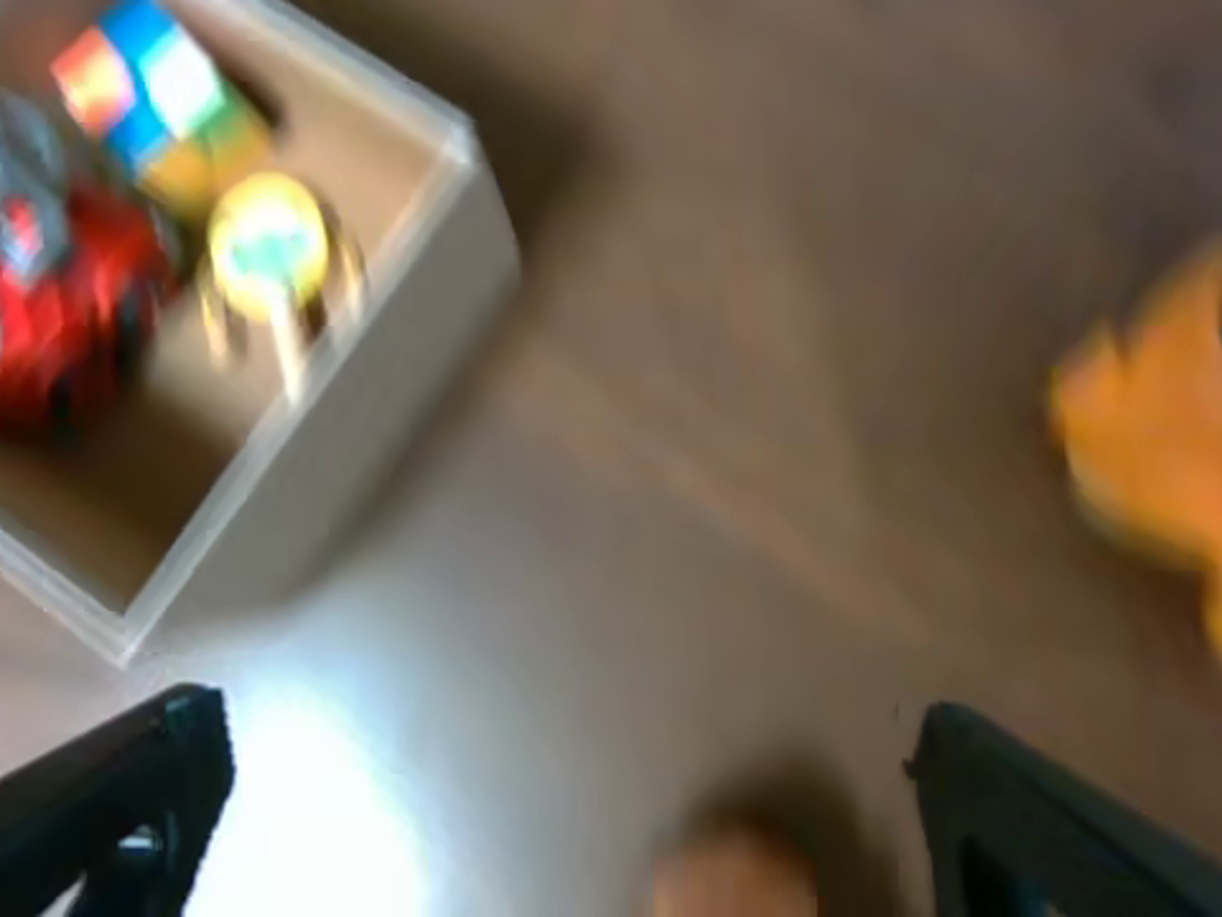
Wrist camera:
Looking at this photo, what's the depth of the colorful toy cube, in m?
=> about 0.314 m
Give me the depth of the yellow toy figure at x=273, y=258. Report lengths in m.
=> about 0.347 m
